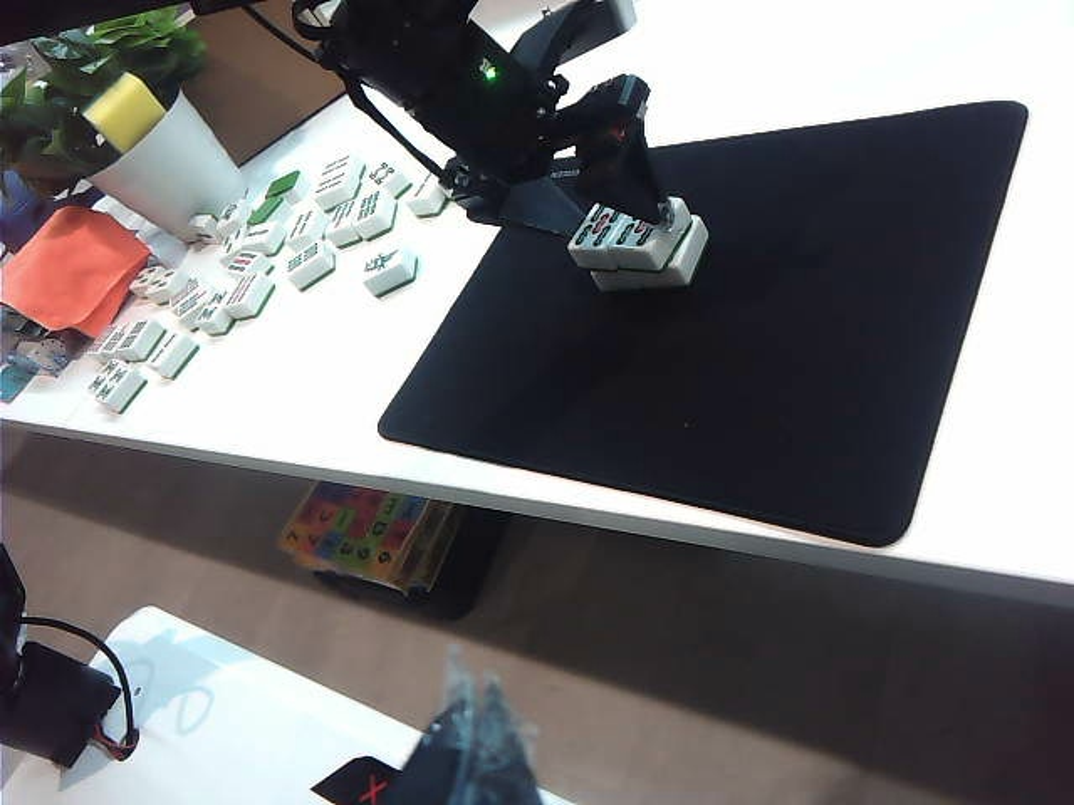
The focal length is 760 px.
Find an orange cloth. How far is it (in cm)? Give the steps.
Position in the image: (69, 277)
Edges: (39, 322), (108, 215)
Size in pixels = sqrt((108 - 39)^2 + (322 - 215)^2) = 127 px
True size ≈ 16.5 cm
Distance from the camera = focal length * true size / size in pixels = 760 * 16.5 / 127 = 98.7 cm
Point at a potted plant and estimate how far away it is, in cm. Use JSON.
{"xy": [177, 175], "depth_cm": 93.7}
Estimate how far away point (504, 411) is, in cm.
49.6
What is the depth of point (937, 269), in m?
0.394
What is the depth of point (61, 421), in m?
0.869
